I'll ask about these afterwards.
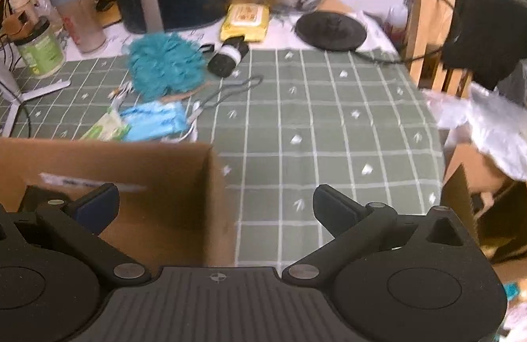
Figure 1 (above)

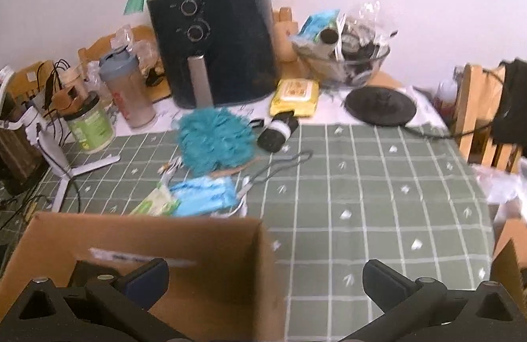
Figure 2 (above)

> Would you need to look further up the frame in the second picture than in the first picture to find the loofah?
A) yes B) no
B)
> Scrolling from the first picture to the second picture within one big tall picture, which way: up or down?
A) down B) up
B)
